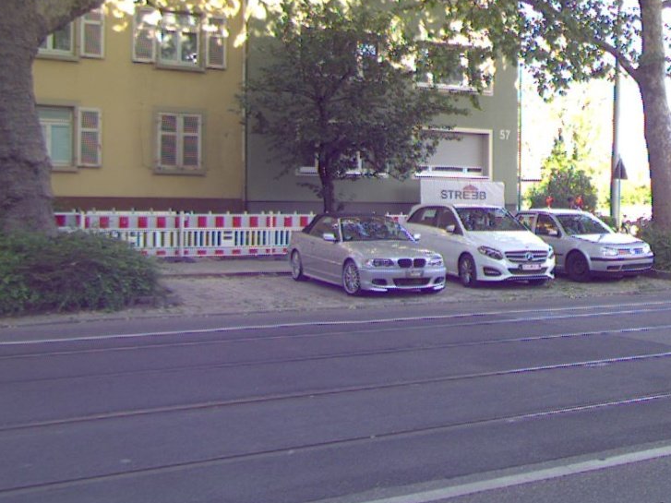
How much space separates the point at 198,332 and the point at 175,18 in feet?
63.3

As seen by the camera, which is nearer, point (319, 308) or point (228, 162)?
point (319, 308)

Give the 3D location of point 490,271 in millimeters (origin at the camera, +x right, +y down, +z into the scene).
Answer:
(2926, 368, 16858)

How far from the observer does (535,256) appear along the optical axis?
1689 centimetres

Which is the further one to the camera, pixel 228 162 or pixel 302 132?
pixel 228 162

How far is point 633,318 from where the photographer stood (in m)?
10.6

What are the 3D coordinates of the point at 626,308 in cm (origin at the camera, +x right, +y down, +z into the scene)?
(382, 74, 1155)

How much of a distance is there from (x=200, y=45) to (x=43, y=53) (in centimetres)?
424

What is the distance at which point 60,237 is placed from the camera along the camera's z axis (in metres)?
14.5

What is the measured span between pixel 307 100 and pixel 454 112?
7082 mm

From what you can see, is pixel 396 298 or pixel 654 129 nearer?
pixel 396 298

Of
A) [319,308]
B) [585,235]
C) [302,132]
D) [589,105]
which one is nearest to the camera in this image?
[319,308]

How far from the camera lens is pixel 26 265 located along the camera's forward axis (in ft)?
45.1

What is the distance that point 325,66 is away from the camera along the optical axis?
96.0ft

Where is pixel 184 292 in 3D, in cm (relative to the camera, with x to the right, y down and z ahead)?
(-235, 60, 1534)

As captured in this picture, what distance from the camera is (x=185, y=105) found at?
27752 mm

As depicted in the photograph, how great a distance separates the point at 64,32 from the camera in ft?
87.3

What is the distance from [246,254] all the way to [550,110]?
4510 centimetres

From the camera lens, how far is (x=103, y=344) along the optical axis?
9.22m

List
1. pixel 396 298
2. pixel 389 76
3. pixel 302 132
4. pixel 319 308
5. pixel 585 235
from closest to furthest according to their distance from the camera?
pixel 319 308 < pixel 396 298 < pixel 585 235 < pixel 302 132 < pixel 389 76

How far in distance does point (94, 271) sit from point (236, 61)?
15.4 meters

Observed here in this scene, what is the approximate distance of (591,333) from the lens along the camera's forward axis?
9.40 m

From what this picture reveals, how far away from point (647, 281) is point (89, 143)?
1629 cm
